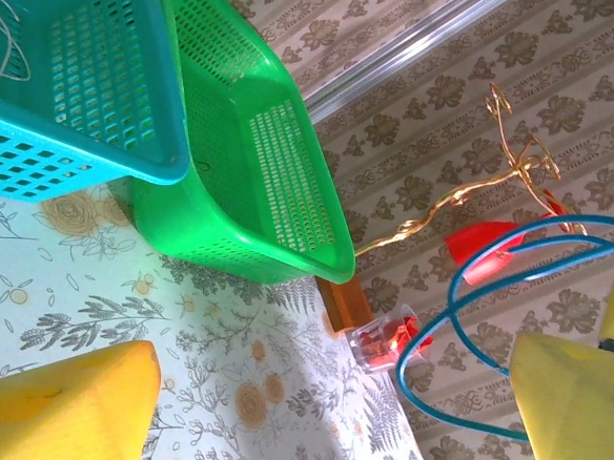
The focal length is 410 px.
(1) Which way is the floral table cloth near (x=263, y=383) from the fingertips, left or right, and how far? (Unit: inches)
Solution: left 2.5 inches
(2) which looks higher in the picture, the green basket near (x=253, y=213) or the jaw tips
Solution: the green basket near (x=253, y=213)
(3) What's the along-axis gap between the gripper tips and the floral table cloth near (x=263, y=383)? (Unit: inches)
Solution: 8.1 inches
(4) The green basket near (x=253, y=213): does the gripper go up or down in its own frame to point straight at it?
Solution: down
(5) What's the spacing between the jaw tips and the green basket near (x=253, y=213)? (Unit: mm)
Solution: 439 millimetres
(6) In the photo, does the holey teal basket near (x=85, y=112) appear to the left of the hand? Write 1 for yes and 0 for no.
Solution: 1
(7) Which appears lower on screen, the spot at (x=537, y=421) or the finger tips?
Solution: the spot at (x=537, y=421)
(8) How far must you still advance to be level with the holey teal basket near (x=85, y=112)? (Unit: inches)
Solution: 9.0 inches
